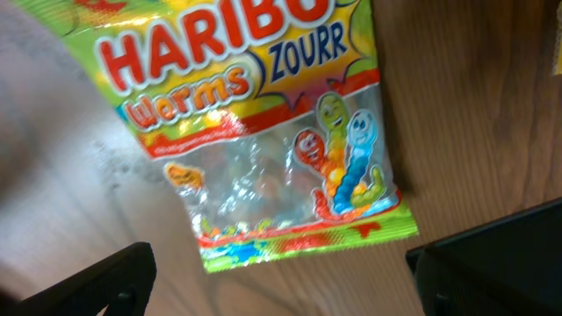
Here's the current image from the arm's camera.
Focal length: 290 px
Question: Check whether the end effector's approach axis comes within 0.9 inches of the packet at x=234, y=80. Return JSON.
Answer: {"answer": false}

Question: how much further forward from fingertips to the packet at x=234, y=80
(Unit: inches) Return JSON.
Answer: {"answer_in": 2.2}

